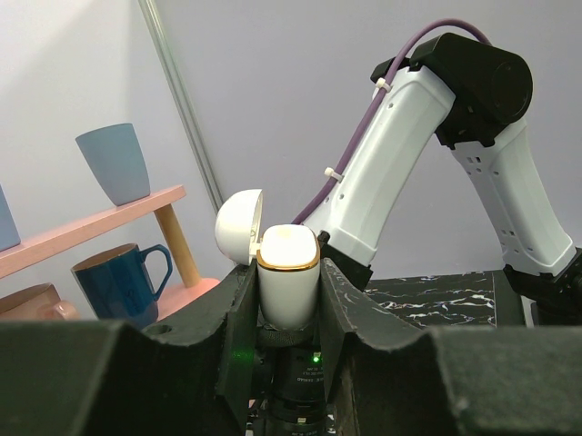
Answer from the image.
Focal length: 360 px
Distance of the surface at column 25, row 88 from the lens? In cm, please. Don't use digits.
sixty-six centimetres

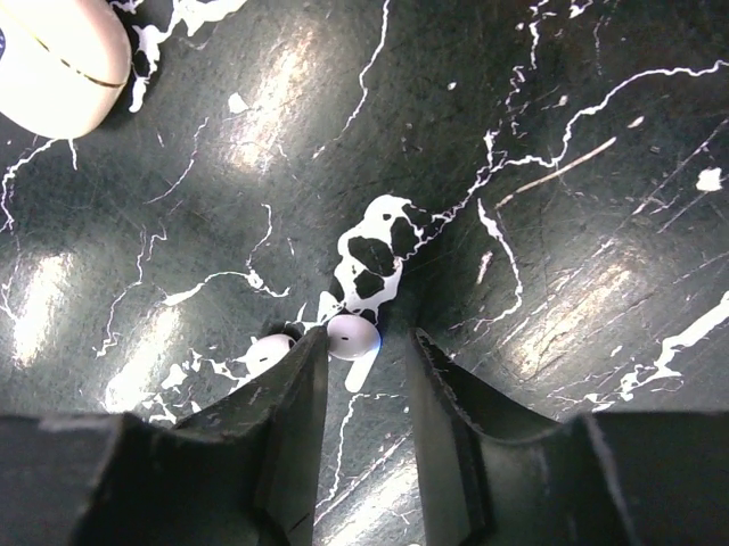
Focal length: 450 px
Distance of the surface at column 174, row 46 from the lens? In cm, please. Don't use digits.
thirteen centimetres

